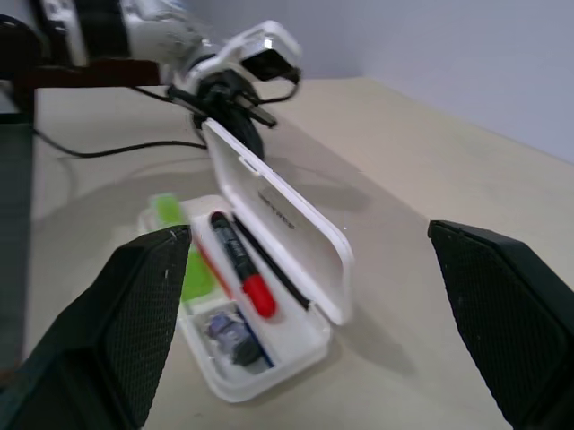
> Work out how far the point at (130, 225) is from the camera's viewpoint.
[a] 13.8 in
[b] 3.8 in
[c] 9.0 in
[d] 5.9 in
[a]
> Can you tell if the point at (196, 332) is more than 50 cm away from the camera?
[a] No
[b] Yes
[a]
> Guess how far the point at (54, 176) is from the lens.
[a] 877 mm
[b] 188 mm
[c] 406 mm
[c]
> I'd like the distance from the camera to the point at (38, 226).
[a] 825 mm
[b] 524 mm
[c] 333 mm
[c]
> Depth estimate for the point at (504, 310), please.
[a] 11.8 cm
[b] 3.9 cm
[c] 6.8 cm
[c]
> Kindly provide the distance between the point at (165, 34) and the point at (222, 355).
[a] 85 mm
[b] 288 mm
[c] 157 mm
[b]
